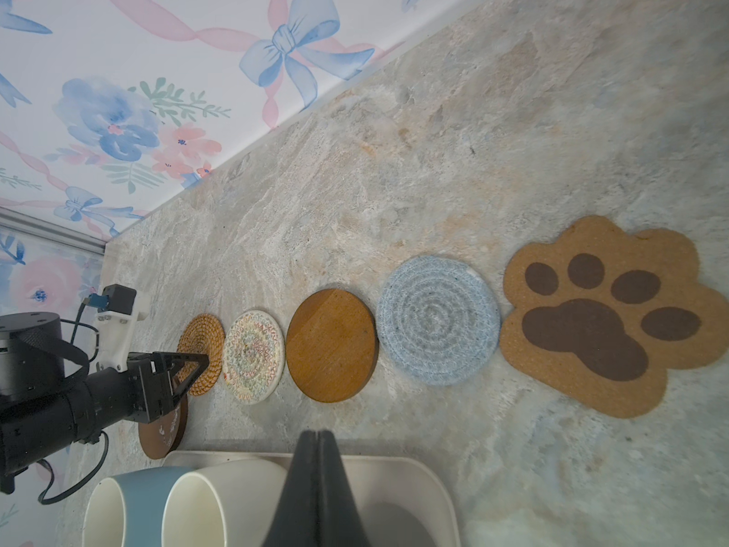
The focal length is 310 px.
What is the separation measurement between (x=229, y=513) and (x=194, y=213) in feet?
1.475

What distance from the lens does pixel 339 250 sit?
1.153 feet

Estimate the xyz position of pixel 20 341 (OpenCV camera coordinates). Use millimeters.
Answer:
(-285, 53, 210)

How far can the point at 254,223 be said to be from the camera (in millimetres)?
428

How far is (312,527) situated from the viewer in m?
0.060

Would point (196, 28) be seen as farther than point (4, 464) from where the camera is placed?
Yes

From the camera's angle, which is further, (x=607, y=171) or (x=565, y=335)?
(x=607, y=171)

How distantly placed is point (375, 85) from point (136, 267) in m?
0.548

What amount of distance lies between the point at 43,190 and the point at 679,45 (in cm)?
89.4

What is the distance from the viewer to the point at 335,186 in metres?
0.377

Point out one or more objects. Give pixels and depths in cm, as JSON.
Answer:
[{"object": "paw", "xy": [611, 317], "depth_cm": 23.4}]

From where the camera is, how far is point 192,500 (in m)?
0.248

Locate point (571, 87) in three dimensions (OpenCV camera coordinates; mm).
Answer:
(169, -146, 289)

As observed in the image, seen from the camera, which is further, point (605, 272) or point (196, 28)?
point (196, 28)

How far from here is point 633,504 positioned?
8.41 inches

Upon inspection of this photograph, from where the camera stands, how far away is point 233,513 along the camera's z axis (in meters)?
0.215

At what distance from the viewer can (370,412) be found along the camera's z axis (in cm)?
29.1

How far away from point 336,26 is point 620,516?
49.0 centimetres
